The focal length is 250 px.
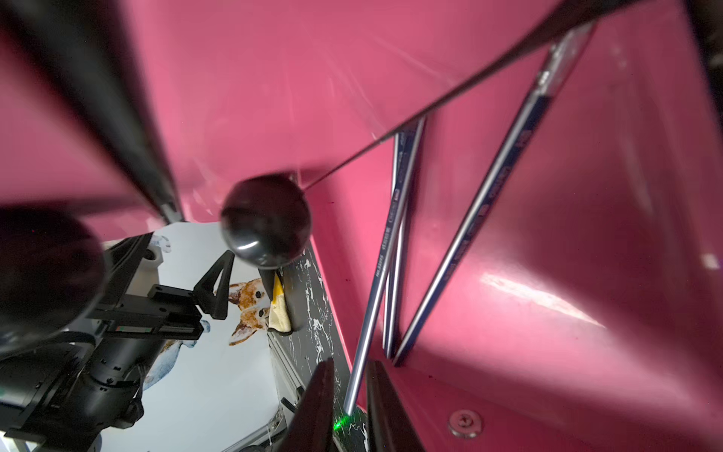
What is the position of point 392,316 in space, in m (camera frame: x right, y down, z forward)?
(0.027, 0.054, 0.167)

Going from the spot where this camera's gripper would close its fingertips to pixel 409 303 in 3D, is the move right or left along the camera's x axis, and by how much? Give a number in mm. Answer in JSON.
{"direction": "right", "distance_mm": 37}

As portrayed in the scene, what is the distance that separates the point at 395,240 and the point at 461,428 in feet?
0.292

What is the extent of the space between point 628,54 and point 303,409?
0.376 ft

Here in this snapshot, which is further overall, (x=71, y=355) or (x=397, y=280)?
(x=71, y=355)

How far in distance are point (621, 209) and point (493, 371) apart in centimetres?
8.7

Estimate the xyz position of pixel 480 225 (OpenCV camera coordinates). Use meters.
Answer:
(0.056, -0.001, 0.110)

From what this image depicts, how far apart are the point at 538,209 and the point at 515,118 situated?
32mm

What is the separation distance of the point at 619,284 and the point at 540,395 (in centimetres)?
5.8

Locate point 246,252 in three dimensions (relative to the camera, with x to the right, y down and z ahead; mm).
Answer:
(-31, 6, 74)

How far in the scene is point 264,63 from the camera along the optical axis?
0.132ft

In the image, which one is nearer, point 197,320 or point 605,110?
point 605,110

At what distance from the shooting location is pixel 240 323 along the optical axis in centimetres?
60.5

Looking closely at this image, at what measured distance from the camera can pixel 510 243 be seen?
4.07 inches

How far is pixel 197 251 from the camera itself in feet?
1.721

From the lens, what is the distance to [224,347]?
0.593m

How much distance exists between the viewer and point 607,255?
7.9 centimetres

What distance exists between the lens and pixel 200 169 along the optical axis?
0.060m

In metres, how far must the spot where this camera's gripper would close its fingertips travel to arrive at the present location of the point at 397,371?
0.093

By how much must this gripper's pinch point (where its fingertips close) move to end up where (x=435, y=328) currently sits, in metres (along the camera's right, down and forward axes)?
(0.049, 0.004, 0.054)

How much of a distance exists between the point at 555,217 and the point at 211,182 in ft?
0.362

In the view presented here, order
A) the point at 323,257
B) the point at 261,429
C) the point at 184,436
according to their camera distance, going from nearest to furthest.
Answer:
the point at 323,257, the point at 184,436, the point at 261,429

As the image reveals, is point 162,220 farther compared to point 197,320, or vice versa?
point 197,320

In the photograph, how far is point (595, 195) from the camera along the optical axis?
2.99 inches

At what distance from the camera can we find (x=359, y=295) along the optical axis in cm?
18.6

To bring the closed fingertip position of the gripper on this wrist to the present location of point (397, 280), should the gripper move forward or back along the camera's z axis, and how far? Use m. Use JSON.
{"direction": "forward", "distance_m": 0.061}

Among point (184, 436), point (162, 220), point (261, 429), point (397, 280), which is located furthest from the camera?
point (261, 429)
